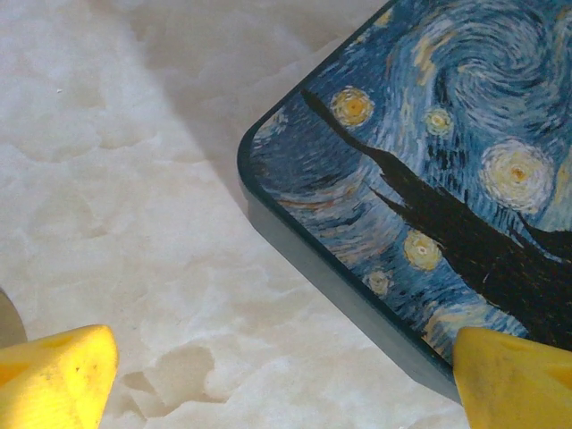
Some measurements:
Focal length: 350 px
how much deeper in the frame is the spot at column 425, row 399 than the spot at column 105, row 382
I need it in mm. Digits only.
71
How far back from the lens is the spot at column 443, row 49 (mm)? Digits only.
113
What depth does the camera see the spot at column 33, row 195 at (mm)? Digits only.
167
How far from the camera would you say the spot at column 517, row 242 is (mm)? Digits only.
101
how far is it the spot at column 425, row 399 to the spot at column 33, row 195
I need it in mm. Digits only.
209
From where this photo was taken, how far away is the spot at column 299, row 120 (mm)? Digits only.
104
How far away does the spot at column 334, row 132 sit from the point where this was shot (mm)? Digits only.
104
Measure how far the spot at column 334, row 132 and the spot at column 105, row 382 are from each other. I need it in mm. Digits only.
93
